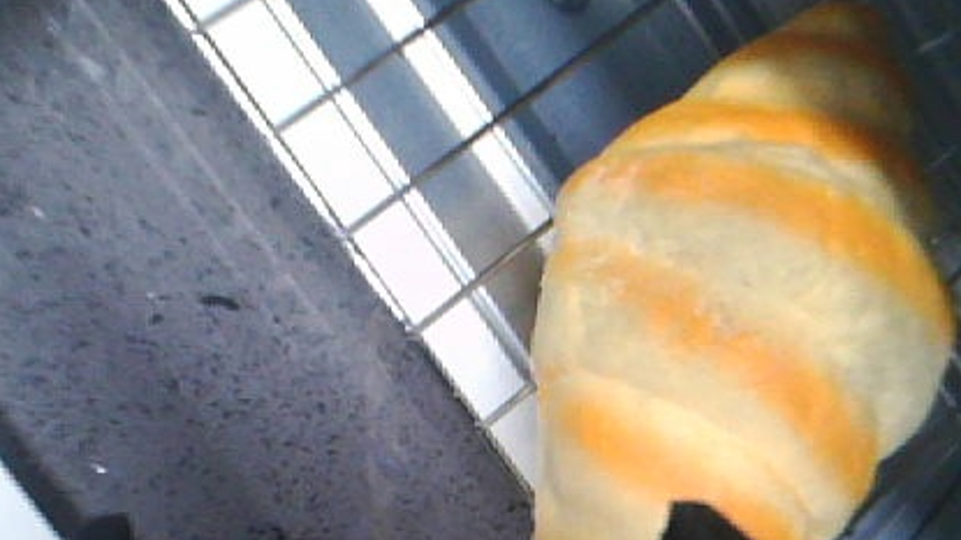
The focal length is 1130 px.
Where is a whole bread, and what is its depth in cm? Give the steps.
Location: (742, 332)
Opposite edges: (535, 374), (938, 381)
Apparent size = sqrt((938 - 535)^2 + (381 - 374)^2) = 403 px
Physical size ≈ 7.3 cm
Distance = focal length * physical size / apparent size = 1130 * 7.3 / 403 = 20.5 cm
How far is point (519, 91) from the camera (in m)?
0.277
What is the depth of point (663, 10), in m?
0.303
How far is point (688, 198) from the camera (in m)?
0.196
